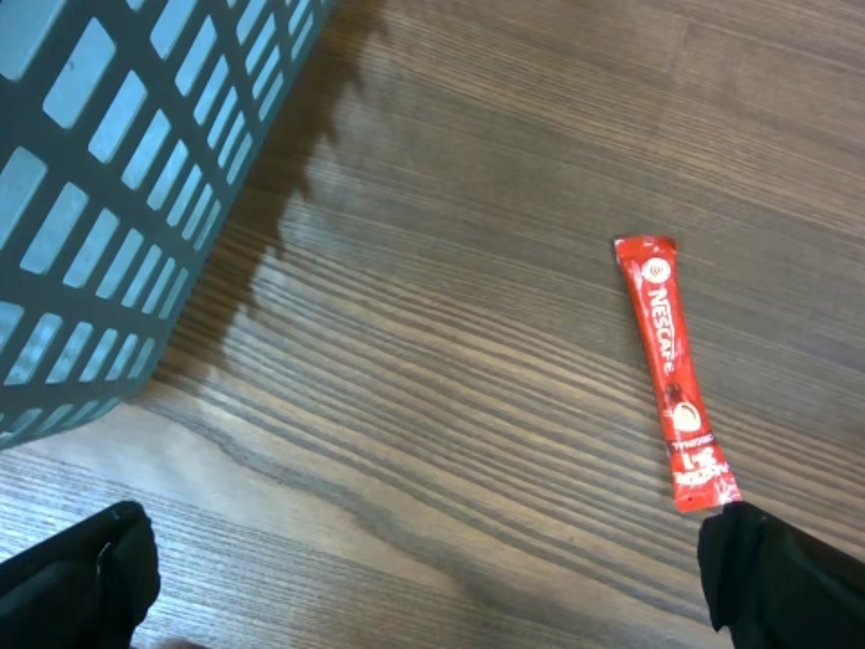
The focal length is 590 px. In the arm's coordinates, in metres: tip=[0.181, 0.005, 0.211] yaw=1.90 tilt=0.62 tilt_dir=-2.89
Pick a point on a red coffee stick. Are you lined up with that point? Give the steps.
Red coffee stick: pixel (707, 487)
Where the gripper would land if lowered vertically: (414, 453)
Gap right in the image: about 0.158 m
Gap up in the image: about -0.018 m
Image right, in the arm's axes = (cos(yaw), sin(yaw)) = (cos(1.90), sin(1.90)) = (-0.323, 0.946)
Image up, in the arm's axes = (-sin(yaw), cos(yaw)) = (-0.946, -0.323)
Move = gap right * image right + gap up * image up = 0.158 * (-0.323, 0.946) + (-0.018) * (-0.946, -0.323) = (-0.034, 0.155) m
Goal = tip + move = (0.181, 0.005) + (-0.034, 0.155) = (0.147, 0.160) m
Distance to move = sqrt((-0.034)^2 + 0.155^2) = 0.159 m
Lined up (within 0.02 m)? 0.159 >= 0.02, so no
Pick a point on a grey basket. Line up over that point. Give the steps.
Grey basket: pixel (65, 116)
Where the gripper would land if lowered vertically: (414, 453)
Gap right in the image: about -0.094 m
Gap up in the image: about 0.094 m
Image right, in the arm's axes = (cos(yaw), sin(yaw)) = (cos(1.90), sin(1.90)) = (-0.323, 0.946)
Image up, in the arm's axes = (-sin(yaw), cos(yaw)) = (-0.946, -0.323)
Move = gap right * image right + gap up * image up = -0.094 * (-0.323, 0.946) + 0.094 * (-0.946, -0.323) = (-0.059, -0.119) m
Goal = tip + move = (0.181, 0.005) + (-0.059, -0.119) = (0.122, -0.114) m
Distance to move = sqrt((-0.059)^2 + (-0.119)^2) = 0.133 m
Lined up before moving (within 0.02 m)? 0.133 >= 0.02, so no
